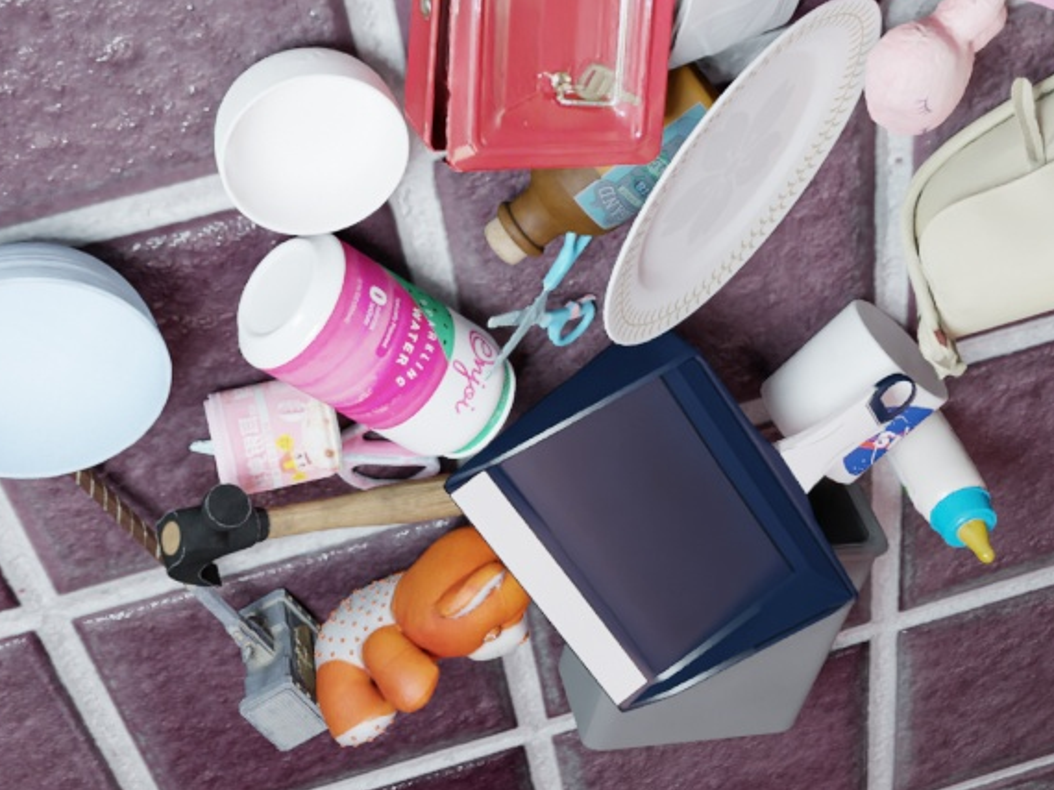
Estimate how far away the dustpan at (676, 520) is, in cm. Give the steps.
Edges: (554, 389), (760, 652)
Actual size parallel to the image plane: about 21.5 cm
Size in the image = sqrt((760 - 554)^2 + (652 - 389)^2) = 334 px
Focal length: about 1700 px
Distance from the camera = focal length * actual size / size in the image = 1700 * 21.5 / 334 = 109.4 cm
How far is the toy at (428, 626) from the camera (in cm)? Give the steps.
Edges: (321, 713), (522, 584)
Actual size parallel to the image plane: about 16.4 cm
Size in the image = sqrt((522 - 321)^2 + (713 - 584)^2) = 239 px
Distance from the camera = focal length * actual size / size in the image = 1700 * 16.4 / 239 = 116.7 cm
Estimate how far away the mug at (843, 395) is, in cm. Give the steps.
Edges: (779, 455), (914, 340)
Actual size parallel to the image plane: about 12.3 cm
Size in the image = sqrt((914 - 779)^2 + (455 - 340)^2) = 177 px
Distance from the camera = focal length * actual size / size in the image = 1700 * 12.3 / 177 = 118.1 cm
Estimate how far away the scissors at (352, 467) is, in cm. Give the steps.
Edges: (216, 466), (439, 461)
Actual size parallel to the image plane: about 14.7 cm
Size in the image = sqrt((439 - 216)^2 + (466 - 461)^2) = 223 px
Distance from the camera = focal length * actual size / size in the image = 1700 * 14.7 / 223 = 112.1 cm
